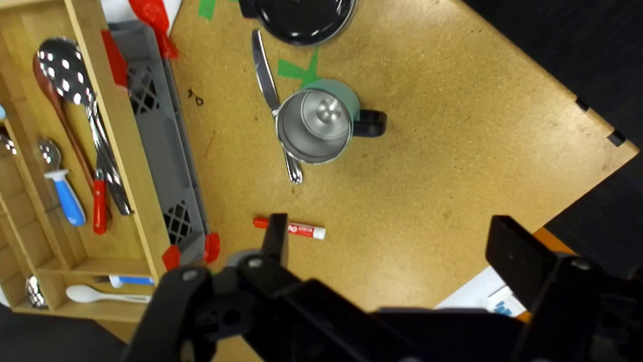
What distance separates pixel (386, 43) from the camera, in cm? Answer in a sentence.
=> The distance between the lens and pixel (386, 43) is 47.7 cm.
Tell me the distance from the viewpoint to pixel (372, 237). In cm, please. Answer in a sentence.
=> Pixel (372, 237) lies at roughly 60.6 cm from the camera.
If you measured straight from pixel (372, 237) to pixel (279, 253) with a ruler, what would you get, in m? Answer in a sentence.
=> As the crow flies, pixel (372, 237) to pixel (279, 253) is 0.494 m.
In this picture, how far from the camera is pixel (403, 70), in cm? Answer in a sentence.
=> Measured from the camera, pixel (403, 70) is 48.5 cm away.
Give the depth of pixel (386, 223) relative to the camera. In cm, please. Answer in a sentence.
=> Pixel (386, 223) sits 58.8 cm from the camera.
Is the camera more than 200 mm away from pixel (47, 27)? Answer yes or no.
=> yes
